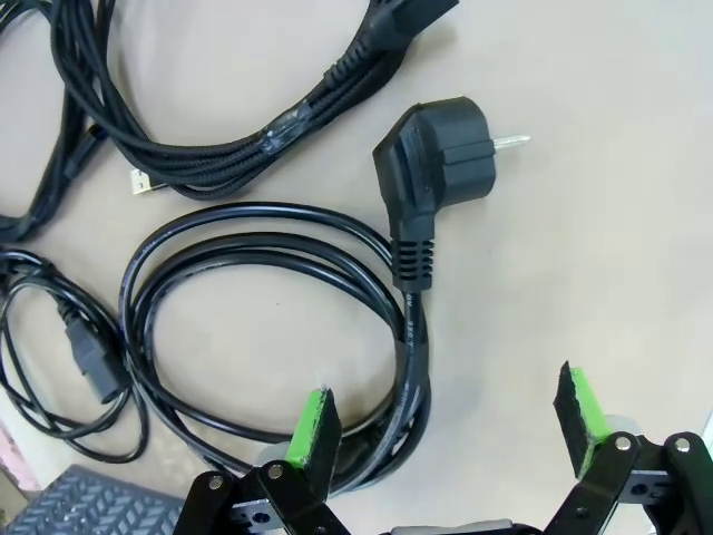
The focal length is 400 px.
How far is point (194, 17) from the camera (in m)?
0.15
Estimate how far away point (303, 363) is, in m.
0.20
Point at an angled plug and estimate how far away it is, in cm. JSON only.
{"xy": [435, 151], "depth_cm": 12.5}
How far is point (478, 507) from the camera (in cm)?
21.4
